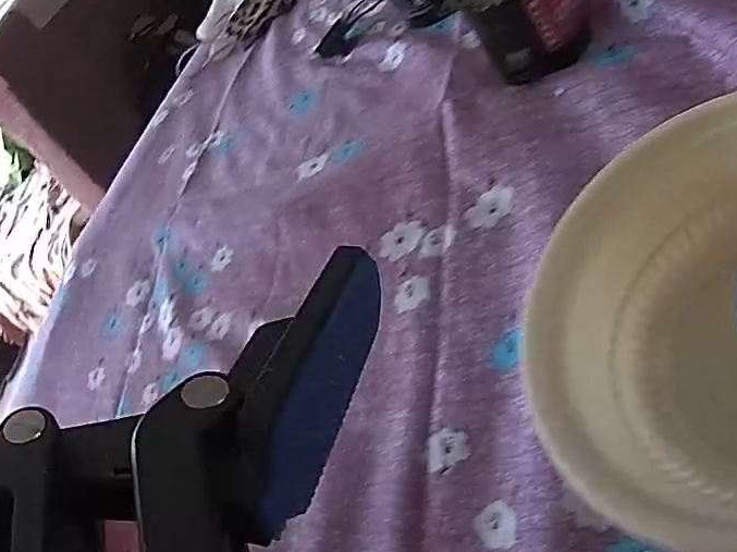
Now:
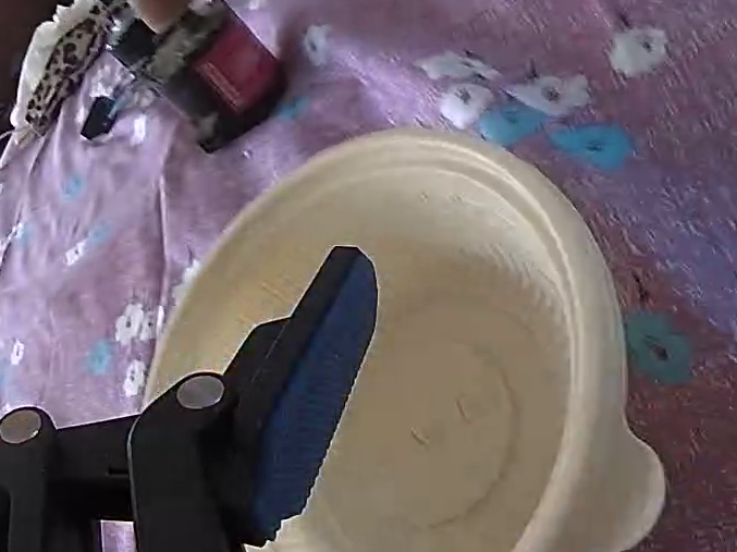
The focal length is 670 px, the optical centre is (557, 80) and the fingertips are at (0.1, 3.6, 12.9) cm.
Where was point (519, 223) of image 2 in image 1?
out of view
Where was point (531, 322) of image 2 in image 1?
out of view
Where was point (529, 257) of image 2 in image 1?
out of view
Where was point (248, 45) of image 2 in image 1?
out of view
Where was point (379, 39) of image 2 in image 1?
[719, 5]
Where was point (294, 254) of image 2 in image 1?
[677, 184]
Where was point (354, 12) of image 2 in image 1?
out of view
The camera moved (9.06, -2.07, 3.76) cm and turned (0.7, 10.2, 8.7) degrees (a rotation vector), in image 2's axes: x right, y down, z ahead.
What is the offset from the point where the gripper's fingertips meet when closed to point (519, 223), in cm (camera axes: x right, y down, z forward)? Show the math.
In image 1: out of view, so can't triangulate
Estimated depth ≈ 15.9 cm
Right of the camera = (x - centre x) * depth / focal length = (519 - 557) * 15.9 / 670 = -0.9 cm
Down from the camera = (y - centre y) * depth / focal length = (223 - 80) * 15.9 / 670 = 3.4 cm
From the fingertips = (right, down, depth) - fingertips = (-0.9, 3.4, 15.9) - (0.1, 3.6, 12.9) = (-1.0, -0.2, 3.0) cm
Between the fingers? no
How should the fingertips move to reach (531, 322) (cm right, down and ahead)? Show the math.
In image 1: out of view, so can't triangulate
Estimated depth ≈ 17.5 cm
Right of the camera ≈ -0.7 cm
Down from the camera ≈ 6.6 cm
From the fingertips = (right, down, depth) - fingertips = (-0.7, 6.6, 17.5) - (0.1, 3.6, 12.9) = (-0.8, 3.0, 4.6) cm
Between the fingers? no
